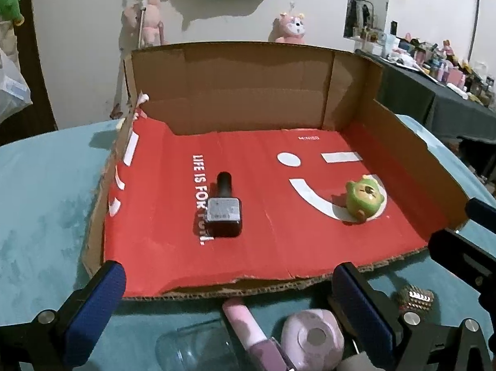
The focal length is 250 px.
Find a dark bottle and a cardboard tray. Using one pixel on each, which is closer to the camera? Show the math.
Dark bottle: at (223, 217), depth ≈ 22.1 cm
Cardboard tray: at (201, 87), depth ≈ 32.0 cm
Comparison: 22.1 < 32.0
Answer: dark bottle
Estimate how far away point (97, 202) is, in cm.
17.3
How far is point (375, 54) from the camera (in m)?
1.106
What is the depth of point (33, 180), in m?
0.291
